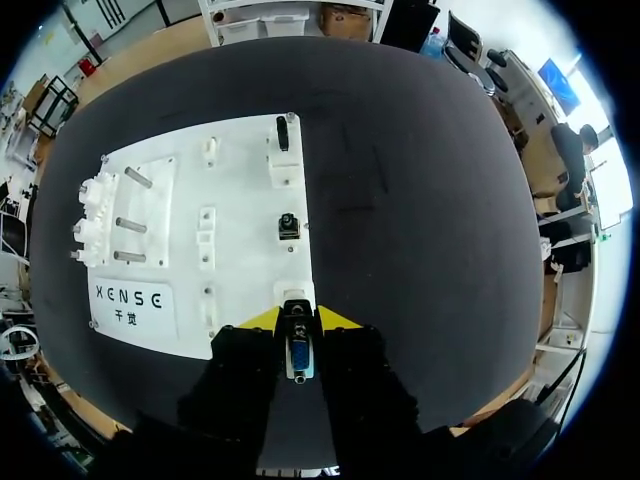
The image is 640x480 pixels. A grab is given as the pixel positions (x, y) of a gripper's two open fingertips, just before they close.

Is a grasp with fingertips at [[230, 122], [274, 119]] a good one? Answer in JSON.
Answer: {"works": false, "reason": "misses"}

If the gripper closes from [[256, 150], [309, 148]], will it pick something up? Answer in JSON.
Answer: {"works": true}

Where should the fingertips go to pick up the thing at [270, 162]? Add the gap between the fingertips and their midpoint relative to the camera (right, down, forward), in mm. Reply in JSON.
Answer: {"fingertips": [[258, 146], [307, 147]], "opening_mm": 43, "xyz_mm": [-22, -76, 174]}

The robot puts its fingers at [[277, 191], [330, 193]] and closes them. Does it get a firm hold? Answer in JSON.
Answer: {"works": false, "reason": "misses"}

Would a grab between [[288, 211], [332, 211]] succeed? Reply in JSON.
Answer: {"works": false, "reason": "finger_hits_object"}

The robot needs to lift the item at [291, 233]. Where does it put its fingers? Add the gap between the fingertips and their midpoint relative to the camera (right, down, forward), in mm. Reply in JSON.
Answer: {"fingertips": [[268, 231], [312, 231]], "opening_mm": 38, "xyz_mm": [-15, -2, 181]}

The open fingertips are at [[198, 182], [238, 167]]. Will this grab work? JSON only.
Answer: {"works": false, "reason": "misses"}

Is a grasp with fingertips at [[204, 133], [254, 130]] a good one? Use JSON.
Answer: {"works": false, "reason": "misses"}

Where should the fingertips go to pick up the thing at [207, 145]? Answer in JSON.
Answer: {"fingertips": [[197, 154], [226, 149]]}

